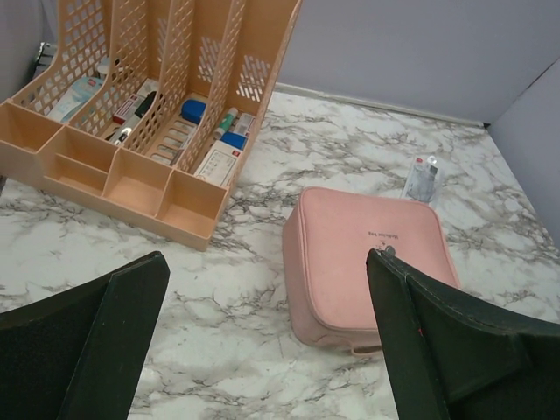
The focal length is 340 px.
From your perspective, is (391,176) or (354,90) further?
(354,90)

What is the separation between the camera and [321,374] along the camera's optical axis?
48.1 centimetres

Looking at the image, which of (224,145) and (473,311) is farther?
(224,145)

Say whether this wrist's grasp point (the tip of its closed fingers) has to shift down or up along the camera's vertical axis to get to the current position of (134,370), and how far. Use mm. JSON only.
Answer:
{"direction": "down", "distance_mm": 34}

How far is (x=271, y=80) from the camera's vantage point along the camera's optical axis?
0.519 meters

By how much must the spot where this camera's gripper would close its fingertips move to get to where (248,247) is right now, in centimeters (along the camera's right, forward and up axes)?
(-4.8, 40.7, -3.4)

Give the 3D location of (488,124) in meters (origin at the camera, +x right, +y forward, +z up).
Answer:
(0.631, 1.043, 0.276)

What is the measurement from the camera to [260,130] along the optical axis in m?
0.710

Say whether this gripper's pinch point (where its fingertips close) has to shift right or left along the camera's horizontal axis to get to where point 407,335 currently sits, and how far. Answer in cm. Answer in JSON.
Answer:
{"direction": "right", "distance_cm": 4.5}

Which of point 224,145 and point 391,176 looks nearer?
point 224,145

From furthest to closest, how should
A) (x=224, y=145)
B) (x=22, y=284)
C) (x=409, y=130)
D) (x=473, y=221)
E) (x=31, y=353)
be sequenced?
(x=409, y=130)
(x=473, y=221)
(x=224, y=145)
(x=22, y=284)
(x=31, y=353)

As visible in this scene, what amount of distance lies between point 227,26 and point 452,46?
59.4 centimetres

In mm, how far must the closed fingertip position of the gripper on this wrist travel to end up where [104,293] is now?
69

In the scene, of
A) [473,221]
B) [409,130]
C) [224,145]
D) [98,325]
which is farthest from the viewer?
[409,130]

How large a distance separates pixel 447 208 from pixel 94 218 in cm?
69.0

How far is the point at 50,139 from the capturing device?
45.4 cm

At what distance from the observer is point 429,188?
2.524ft

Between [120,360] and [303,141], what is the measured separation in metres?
0.665

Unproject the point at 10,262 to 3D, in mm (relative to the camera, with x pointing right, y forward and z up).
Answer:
(-355, 440, -62)

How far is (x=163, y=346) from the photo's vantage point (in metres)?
0.441

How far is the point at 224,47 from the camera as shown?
506mm

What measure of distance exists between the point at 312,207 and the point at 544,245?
2.083 feet

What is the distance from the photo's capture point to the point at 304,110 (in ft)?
2.593

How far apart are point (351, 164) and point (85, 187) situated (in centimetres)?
50.3

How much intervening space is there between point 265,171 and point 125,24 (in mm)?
337

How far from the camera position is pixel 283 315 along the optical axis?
0.512 meters

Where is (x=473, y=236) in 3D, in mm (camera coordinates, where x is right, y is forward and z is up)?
(409, 731, -47)
